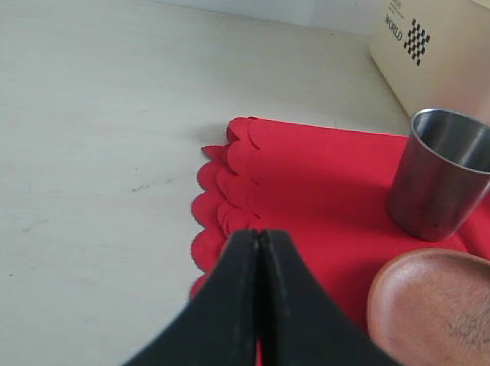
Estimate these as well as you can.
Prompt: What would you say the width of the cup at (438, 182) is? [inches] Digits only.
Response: 2.6

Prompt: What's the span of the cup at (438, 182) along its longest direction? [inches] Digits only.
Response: 3.8

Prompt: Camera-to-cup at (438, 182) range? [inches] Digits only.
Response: 13.3

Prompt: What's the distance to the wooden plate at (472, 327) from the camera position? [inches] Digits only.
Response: 12.1

